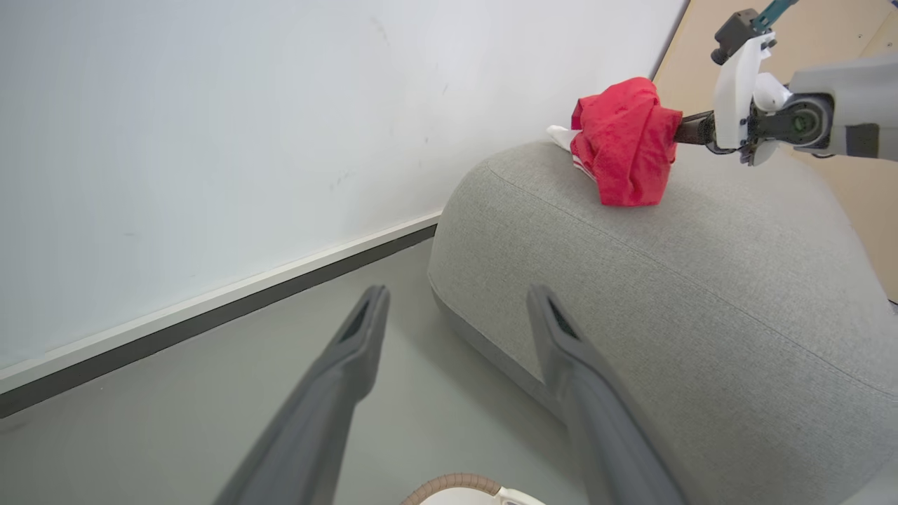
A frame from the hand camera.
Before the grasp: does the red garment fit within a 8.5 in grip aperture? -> Yes
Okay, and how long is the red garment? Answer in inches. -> ~6.0 in
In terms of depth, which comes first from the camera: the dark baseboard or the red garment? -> The red garment
